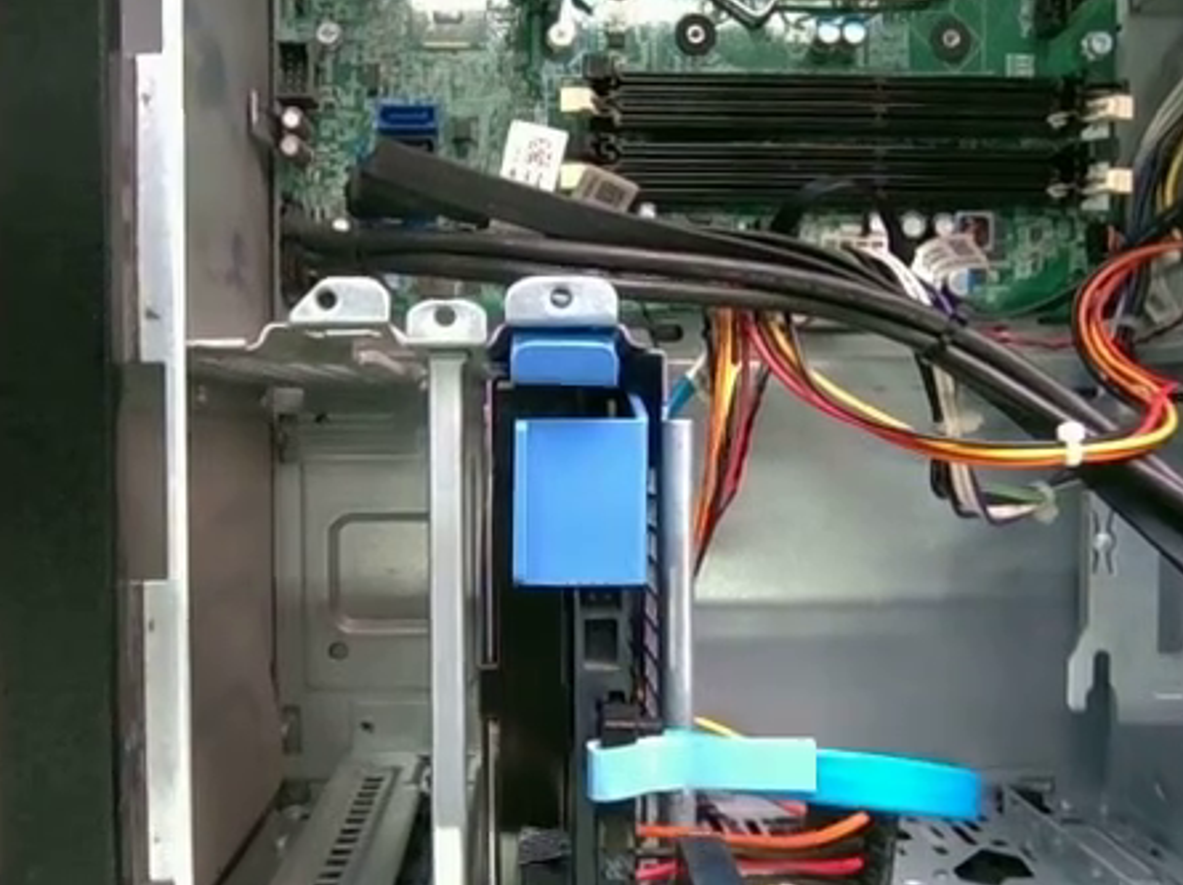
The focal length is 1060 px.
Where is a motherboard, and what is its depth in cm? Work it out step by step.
Pixel: (681, 11)
Opposite edges: (277, 62), (1112, 62)
Size in pixels = 1112 − 277 = 835 px
Actual size ≈ 24.3 cm
Distance from the camera = focal length × actual size / size in pixels = 1060 × 24.3 / 835 = 30.8 cm
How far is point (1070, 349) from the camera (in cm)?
30.7
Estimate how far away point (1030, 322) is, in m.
0.31
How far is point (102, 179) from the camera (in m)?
0.14
